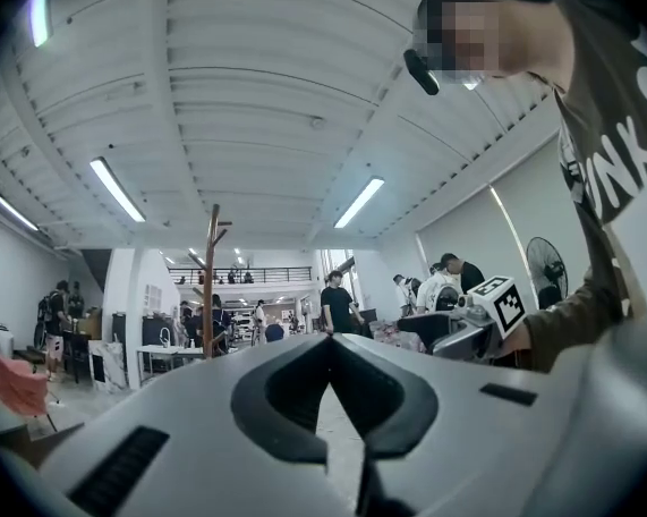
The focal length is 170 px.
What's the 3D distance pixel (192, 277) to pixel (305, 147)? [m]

The estimated distance from pixel (305, 147) to pixel (192, 277) is 5.847 m.

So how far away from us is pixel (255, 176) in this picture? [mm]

The range from the camera to pixel (255, 176) is 1956 mm.

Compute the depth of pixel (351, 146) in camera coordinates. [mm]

Measured from the camera, pixel (351, 146) is 1736 mm away.

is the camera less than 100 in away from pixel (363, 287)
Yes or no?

No.

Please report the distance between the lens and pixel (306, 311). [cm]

In camera coordinates, pixel (306, 311) has a depth of 482.7 cm.

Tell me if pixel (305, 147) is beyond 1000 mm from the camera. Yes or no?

Yes.

